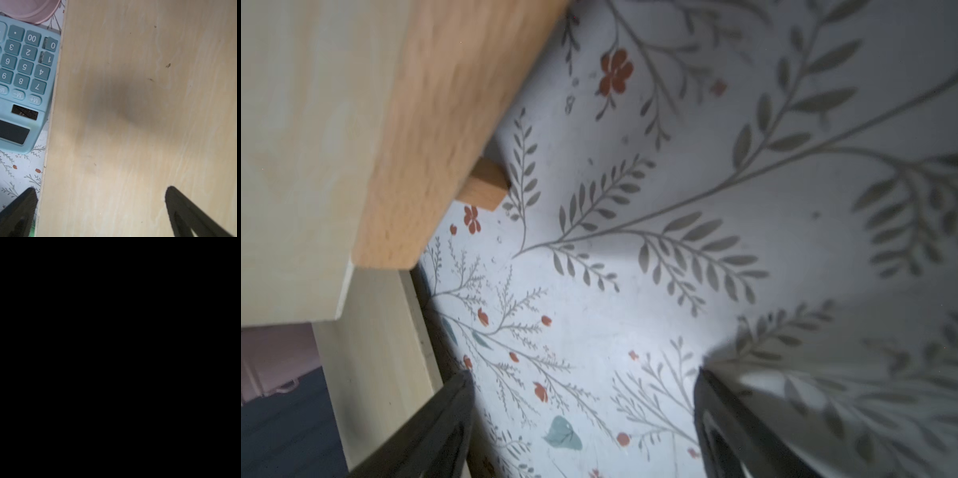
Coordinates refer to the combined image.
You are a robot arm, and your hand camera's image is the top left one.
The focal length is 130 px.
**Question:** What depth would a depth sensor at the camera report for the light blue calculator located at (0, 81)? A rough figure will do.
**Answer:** Around 146 millimeters

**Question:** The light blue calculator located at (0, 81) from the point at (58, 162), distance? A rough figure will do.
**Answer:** Around 120 millimeters

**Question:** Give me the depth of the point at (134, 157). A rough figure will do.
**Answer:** Around 149 millimeters

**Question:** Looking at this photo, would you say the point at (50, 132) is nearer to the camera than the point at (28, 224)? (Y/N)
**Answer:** N

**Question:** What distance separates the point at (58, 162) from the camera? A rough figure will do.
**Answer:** Around 136 millimeters

